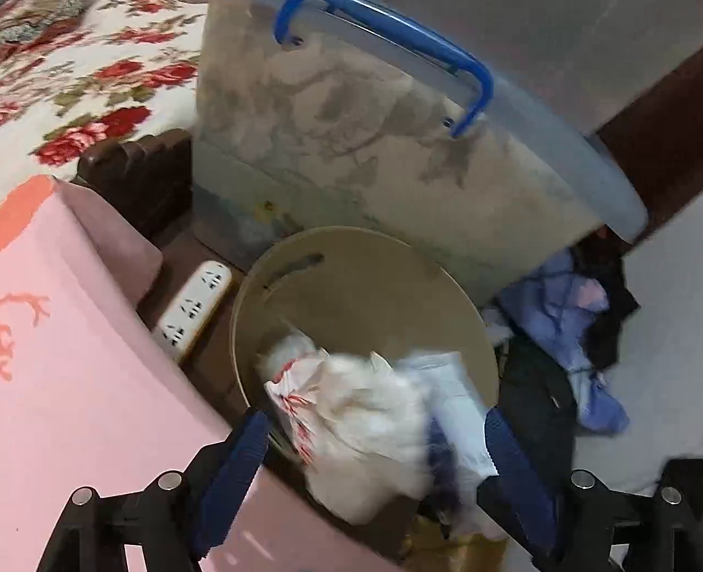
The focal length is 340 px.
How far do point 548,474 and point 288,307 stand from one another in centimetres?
26.7

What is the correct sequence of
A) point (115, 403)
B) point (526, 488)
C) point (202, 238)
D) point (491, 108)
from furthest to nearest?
point (202, 238)
point (491, 108)
point (115, 403)
point (526, 488)

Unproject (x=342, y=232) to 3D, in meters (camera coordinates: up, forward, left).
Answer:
(0.045, 0.287, 0.008)

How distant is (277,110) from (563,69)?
25.0cm

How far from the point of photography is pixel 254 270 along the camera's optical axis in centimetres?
23.3

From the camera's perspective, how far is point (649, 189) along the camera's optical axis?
0.73 meters

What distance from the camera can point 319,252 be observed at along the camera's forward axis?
290 mm

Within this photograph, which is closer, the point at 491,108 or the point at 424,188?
the point at 491,108

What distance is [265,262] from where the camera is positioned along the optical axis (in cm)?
24.3

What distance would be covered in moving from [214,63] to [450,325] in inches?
13.39

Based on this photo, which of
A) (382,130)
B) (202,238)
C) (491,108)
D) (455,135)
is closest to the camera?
(491,108)

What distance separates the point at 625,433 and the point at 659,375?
15.8cm

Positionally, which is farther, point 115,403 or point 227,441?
point 115,403

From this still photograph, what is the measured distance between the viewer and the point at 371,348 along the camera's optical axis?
14.07 inches

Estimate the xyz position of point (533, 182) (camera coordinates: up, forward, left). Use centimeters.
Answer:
(8.0, 21.7, -13.1)

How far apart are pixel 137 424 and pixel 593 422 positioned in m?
0.83

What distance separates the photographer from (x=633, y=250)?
0.80 m

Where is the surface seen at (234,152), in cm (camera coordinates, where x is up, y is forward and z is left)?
(14.0, 32.0, 12.2)

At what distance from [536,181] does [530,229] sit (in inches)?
1.91

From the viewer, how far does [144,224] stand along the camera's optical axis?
408mm

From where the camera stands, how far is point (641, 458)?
433 mm

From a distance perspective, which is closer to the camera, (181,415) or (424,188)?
(181,415)

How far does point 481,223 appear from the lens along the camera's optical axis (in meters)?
0.26
